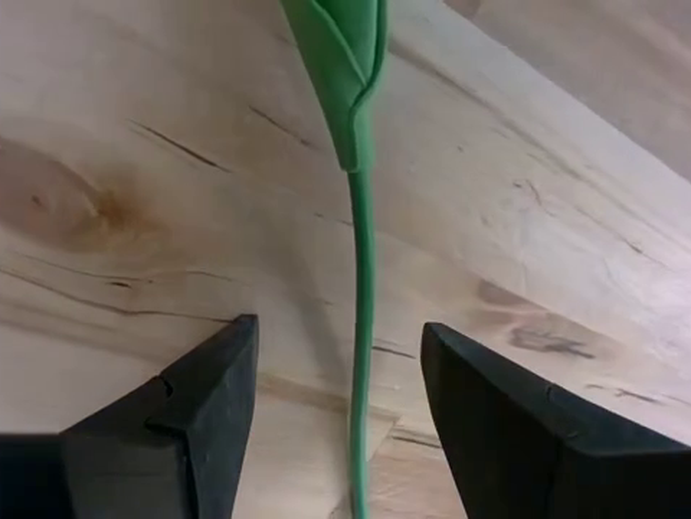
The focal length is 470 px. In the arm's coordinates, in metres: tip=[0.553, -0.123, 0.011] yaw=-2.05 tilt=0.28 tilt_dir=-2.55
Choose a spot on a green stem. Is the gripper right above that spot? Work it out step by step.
Green stem: at (364, 290)
Spot straight below the gripper: (347, 344)
Gap right in the image ≈ 0.002 m
Gap up in the image ≈ 0.017 m
Image right, in the arm's axes = (cos(yaw), sin(yaw)) = (cos(-2.05), sin(-2.05)) = (-0.461, -0.887)
Image up, in the arm's axes = (-sin(yaw), cos(yaw)) = (0.887, -0.461)
Move = gap right × image right + gap up × image up = 0.002 × (-0.461, -0.887) + 0.017 × (0.887, -0.461) = (0.014, -0.010) m
Target = tip + move = (0.553, -0.123) + (0.014, -0.010) = (0.567, -0.133) m
Distance to move = √(0.014² + (-0.010)²) = 0.017 m
Lined up (within 0.02 m)? 0.017 < 0.02, so yes
